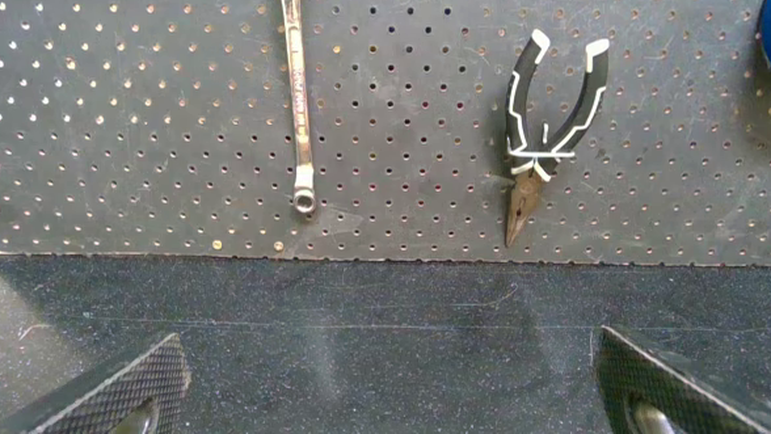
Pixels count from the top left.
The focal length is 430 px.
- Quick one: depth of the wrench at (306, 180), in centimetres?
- 33.4 centimetres
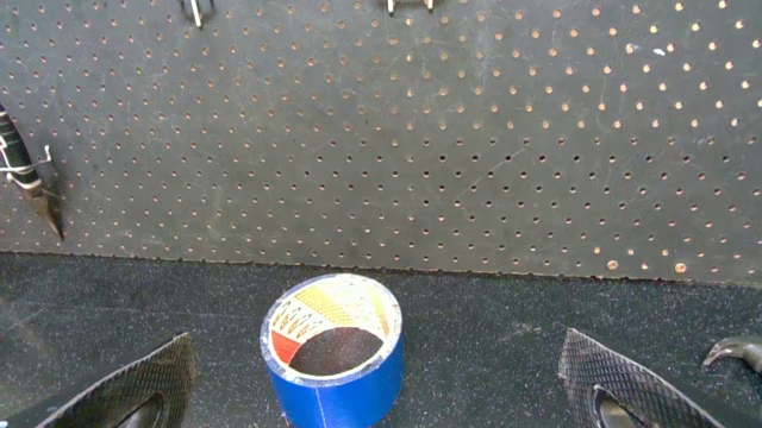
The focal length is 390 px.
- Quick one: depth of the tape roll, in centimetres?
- 29.0 centimetres
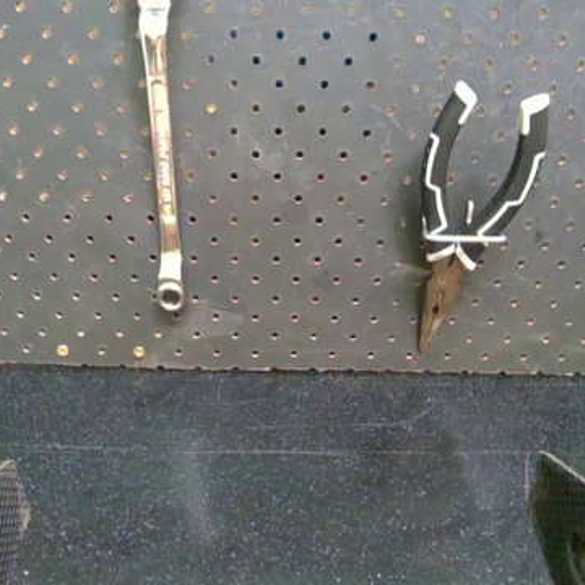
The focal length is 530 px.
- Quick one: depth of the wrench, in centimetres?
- 31.0 centimetres
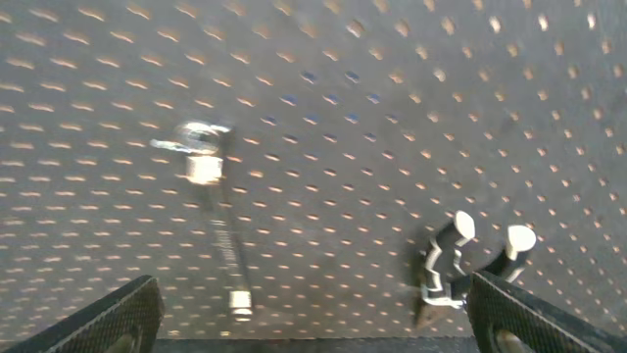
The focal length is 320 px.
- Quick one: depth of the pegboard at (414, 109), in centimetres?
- 19.3 centimetres
